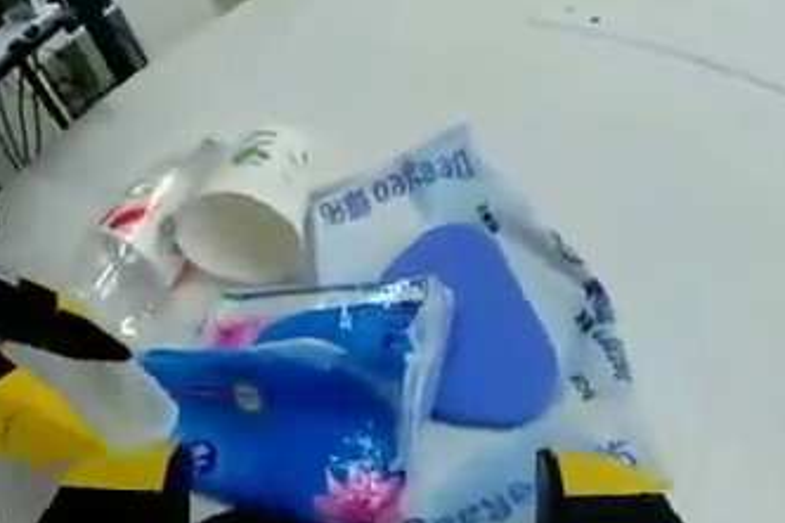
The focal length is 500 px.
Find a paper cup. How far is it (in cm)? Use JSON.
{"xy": [242, 230], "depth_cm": 26.2}
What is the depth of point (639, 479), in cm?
7.3
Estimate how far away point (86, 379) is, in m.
0.27
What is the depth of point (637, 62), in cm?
33.1
